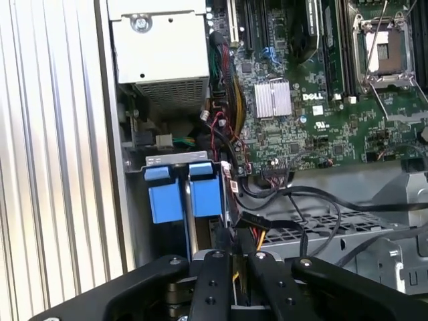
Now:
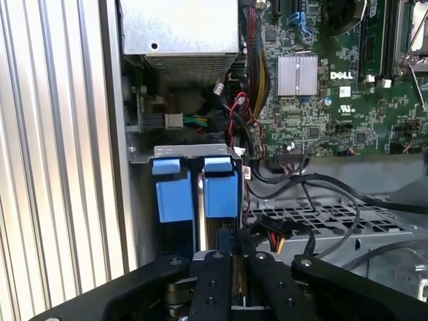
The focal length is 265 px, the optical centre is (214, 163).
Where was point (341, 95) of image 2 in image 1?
[315, 114]
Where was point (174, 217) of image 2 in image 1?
[166, 218]
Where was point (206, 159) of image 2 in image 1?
[190, 165]
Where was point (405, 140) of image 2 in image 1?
[379, 149]
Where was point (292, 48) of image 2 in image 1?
[266, 77]
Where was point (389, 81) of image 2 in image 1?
[354, 97]
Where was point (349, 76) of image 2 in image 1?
[319, 96]
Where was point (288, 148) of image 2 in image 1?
[272, 163]
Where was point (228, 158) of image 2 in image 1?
[209, 163]
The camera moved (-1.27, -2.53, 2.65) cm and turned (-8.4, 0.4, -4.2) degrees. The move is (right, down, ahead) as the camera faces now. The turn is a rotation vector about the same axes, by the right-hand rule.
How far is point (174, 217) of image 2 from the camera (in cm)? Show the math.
Same point in image 1: (166, 218)
Lens distortion: small
Corrected for the turn = (166, 218) rotated by (8.4, -0.4, 4.2) degrees = (163, 175)
Disparity in y = 175 - 217 = -42 px
Pixels from centre = 175 - 163 = 12 px
Depth = (focal length × move down - pixels from centre × move ahead) / disparity = (265 × (-2.53) - 12 × 2.65) / (-42) = (-670.45 - 31.8) / (-42) = -702.25 / (-42) = 16.7 cm
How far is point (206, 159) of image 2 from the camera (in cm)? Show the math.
Same point in image 1: (190, 165)
Lens distortion: small
Corrected for the turn = (190, 165) rotated by (8.4, -0.4, 4.2) degrees = (189, 124)
Disparity in y = 124 - 159 = -35 px
Pixels from centre = 124 - 163 = -39 px
Depth = (focal length × move down - pixels from centre × move ahead) / disparity = (265 × (-2.53) - (-39) × 2.65) / (-35) = (-670.45 - (-103.35)) / (-35) = -567.1 / (-35) = 16.2 cm
